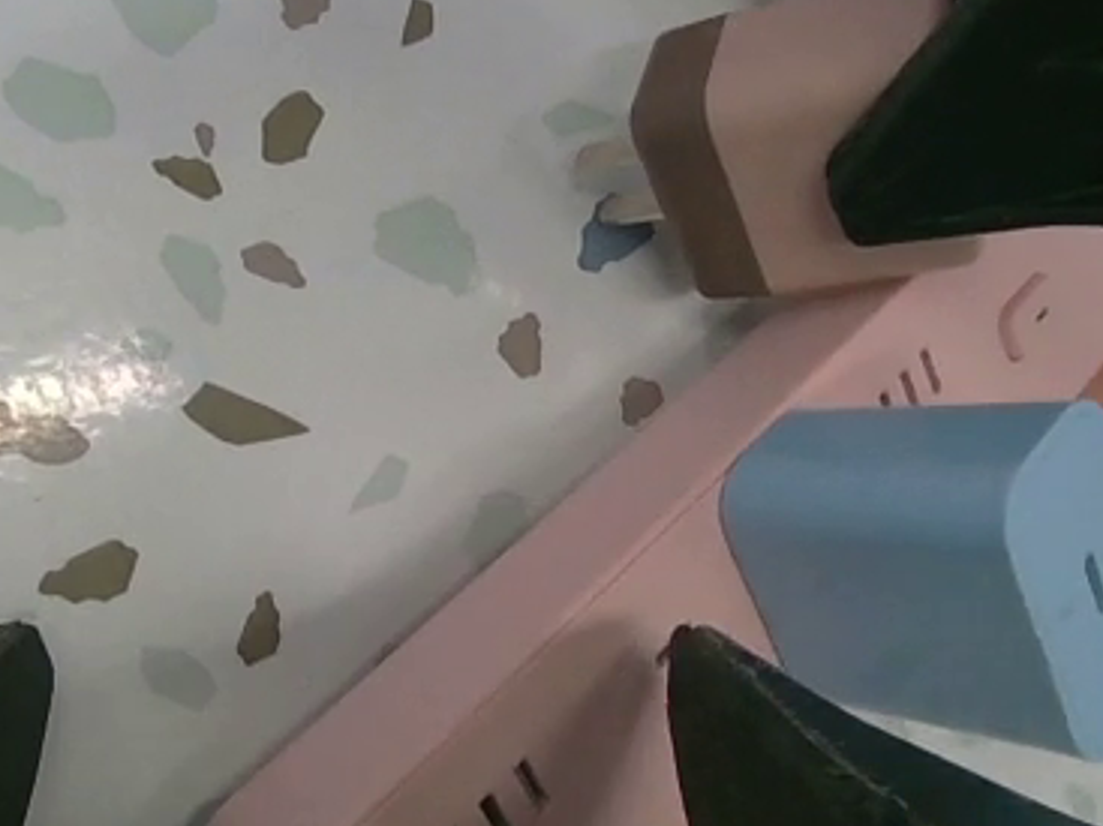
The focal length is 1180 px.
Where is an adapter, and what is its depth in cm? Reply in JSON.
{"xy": [942, 572], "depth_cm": 13.5}
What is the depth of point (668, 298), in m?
0.21
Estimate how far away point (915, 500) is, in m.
0.14
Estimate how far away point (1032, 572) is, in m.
0.13
